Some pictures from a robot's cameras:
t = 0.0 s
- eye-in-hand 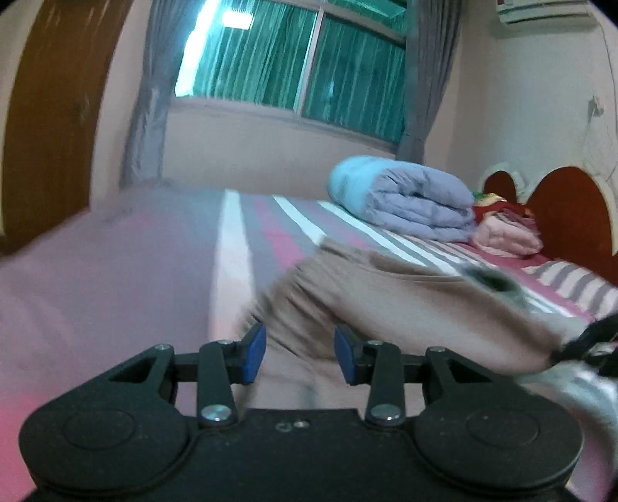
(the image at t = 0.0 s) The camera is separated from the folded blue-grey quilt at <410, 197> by 988 mm.
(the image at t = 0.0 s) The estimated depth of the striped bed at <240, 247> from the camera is 558 mm.
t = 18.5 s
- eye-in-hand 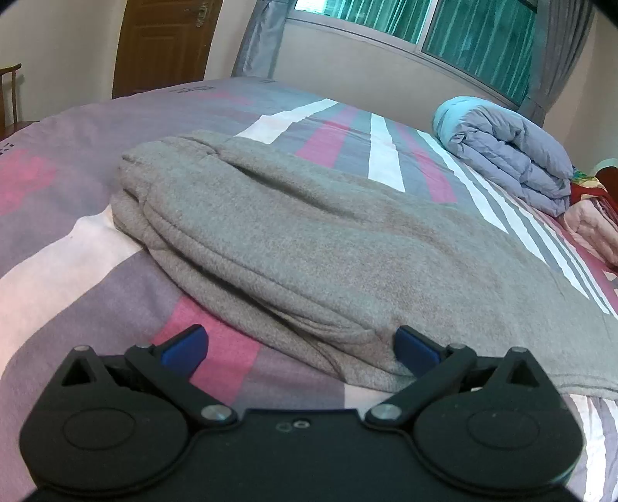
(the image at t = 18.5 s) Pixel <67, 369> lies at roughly 63 mm from the camera.
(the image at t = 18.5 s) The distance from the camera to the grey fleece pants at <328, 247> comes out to 194 mm.
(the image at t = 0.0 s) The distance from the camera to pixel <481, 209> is 1053 mm.
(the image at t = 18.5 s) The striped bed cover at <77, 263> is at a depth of 142 mm.
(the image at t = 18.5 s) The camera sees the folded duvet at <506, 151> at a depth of 717 mm.
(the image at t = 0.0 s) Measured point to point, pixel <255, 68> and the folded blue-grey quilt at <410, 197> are 1256 mm apart.
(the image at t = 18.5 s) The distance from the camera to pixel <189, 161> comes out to 194 mm.
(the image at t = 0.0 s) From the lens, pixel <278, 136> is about 1598 mm away.
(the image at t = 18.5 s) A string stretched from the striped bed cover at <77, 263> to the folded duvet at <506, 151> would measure 1060 mm.
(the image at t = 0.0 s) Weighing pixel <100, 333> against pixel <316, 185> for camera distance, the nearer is pixel <100, 333>.
